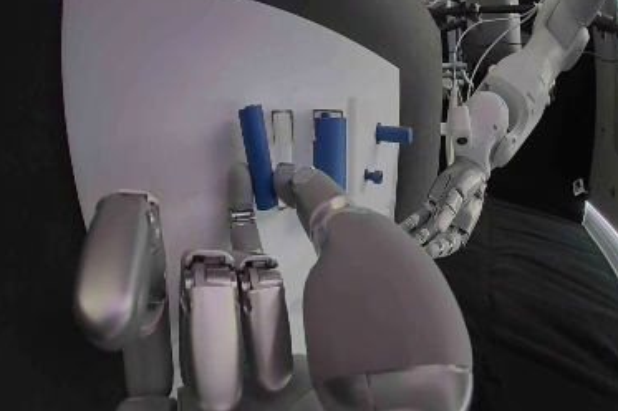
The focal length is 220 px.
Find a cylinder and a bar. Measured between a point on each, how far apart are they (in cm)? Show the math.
Cylinder: pixel (328, 141), depth ≈ 15.6 cm
Bar: pixel (255, 158), depth ≈ 12.8 cm
Gap in the image plane ≈ 5.1 cm
Depth gap = 15.6 − 12.8 = 2.8 cm
Total distance = √(gap in the image plane² + depth gap²) = √(5.1² + 2.8²) = 5.8 cm
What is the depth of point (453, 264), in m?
1.116
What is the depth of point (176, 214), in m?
0.117
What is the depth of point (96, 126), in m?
0.079
